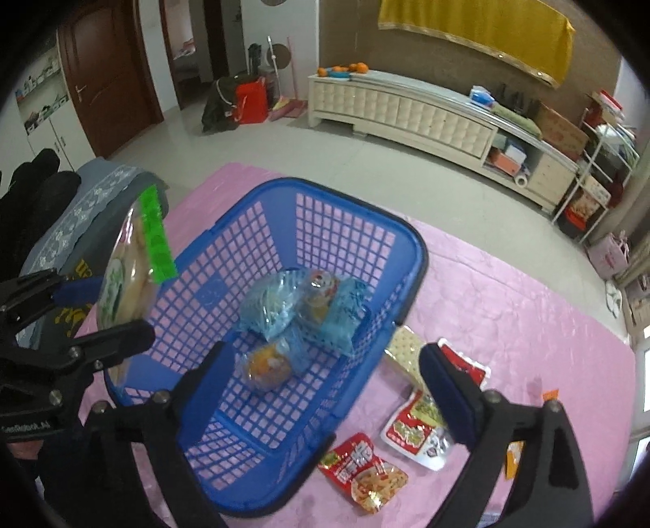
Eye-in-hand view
the pink tablecloth at (507, 292) behind the cracker pack at (400, 345) (depth): 2 inches
the blue basket at (407, 243) distance from lens: 8 inches
sensor-to-pixel (191, 176) distance: 48 inches
viewer distance to pixel (509, 121): 34 inches
